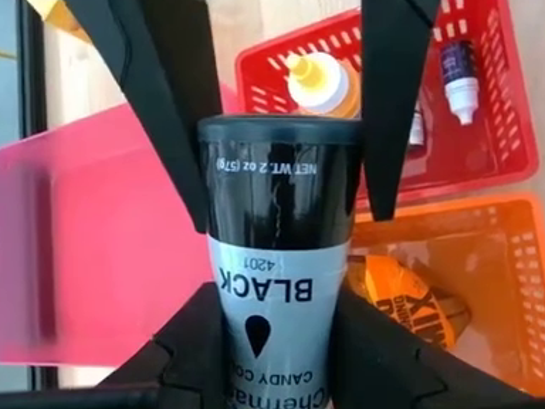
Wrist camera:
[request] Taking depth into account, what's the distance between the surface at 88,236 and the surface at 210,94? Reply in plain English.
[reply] It's about 349 millimetres.
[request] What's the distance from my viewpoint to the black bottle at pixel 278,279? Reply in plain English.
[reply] I'd say 82 millimetres.
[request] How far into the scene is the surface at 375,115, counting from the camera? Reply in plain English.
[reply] About 81 millimetres.
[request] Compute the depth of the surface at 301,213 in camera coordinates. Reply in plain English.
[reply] About 80 millimetres.
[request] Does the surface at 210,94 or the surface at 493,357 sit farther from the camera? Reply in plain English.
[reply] Farther: the surface at 493,357
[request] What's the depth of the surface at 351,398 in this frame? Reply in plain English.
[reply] About 84 millimetres from the camera.
